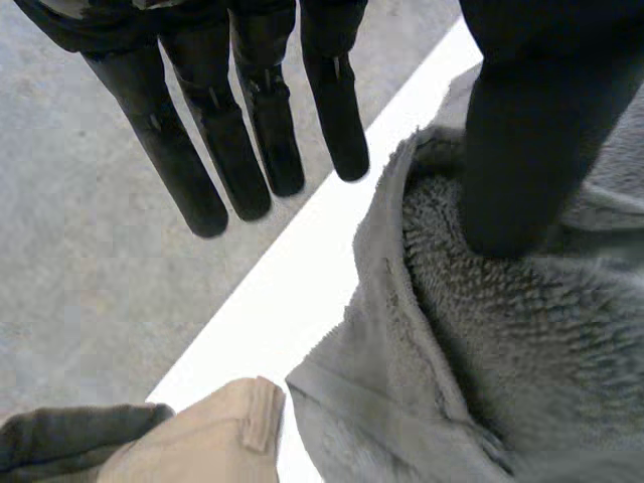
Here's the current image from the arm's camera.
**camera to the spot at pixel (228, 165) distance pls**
136 millimetres or so.

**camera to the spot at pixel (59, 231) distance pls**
552 millimetres or so.

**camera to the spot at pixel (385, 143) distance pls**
549 millimetres or so.

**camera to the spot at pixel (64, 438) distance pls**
271 millimetres or so.

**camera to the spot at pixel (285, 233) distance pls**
651 millimetres or so.

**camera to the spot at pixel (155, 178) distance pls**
598 millimetres or so.

